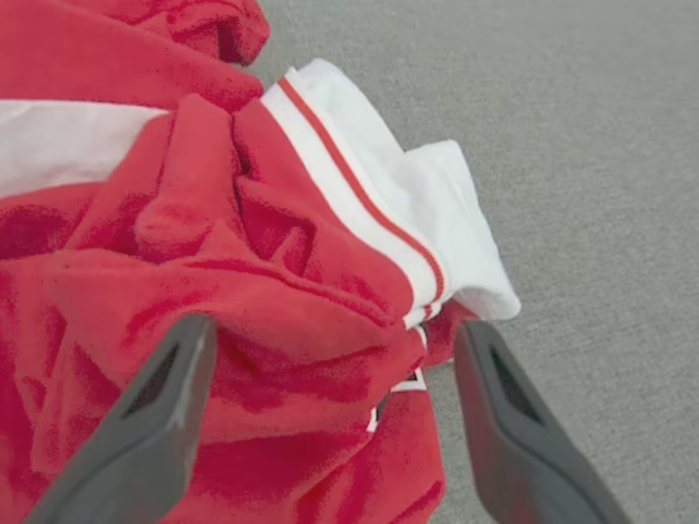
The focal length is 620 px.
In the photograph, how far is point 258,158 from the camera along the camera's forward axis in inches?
6.51

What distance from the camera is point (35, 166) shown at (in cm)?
15.6

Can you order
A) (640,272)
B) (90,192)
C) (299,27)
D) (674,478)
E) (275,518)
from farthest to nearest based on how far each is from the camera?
(299,27), (640,272), (674,478), (90,192), (275,518)

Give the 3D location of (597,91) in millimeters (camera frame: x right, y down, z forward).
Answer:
(126, -87, 320)

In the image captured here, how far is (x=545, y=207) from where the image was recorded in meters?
0.264

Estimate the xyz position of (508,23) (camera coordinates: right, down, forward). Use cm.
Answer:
(8.6, -12.9, 34.2)

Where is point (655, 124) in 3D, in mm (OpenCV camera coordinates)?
(152, -69, 312)

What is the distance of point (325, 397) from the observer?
132 millimetres

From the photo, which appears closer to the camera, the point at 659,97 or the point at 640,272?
the point at 640,272

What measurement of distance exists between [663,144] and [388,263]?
213 millimetres

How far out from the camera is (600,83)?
1.066 feet

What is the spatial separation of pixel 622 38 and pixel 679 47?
0.037 meters

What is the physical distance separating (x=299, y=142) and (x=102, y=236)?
58 millimetres

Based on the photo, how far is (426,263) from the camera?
17.6cm

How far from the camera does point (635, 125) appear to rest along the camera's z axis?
0.309 m

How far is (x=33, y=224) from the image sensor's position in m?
0.150

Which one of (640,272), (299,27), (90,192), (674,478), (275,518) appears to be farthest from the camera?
(299,27)

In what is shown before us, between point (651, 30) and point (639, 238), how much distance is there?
0.571 feet

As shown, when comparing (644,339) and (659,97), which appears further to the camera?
(659,97)

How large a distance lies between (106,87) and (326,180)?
63 millimetres

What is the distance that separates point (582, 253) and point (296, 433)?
0.169 meters

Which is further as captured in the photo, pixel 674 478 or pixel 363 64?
pixel 363 64

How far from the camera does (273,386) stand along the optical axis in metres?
0.132
